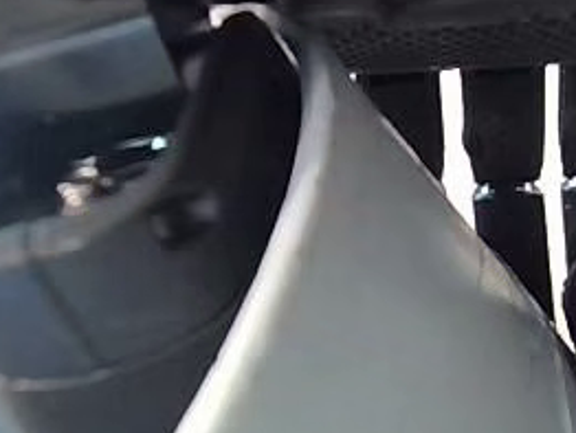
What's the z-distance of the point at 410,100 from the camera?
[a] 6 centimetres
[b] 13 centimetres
b
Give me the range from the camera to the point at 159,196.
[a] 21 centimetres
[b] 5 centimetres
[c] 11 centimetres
b
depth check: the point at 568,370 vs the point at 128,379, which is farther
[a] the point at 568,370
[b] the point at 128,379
a
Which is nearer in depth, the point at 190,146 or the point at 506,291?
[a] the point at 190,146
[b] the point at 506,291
a
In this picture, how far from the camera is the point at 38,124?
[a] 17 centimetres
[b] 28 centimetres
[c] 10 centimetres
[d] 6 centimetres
d
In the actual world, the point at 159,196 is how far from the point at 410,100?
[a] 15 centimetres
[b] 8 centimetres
b
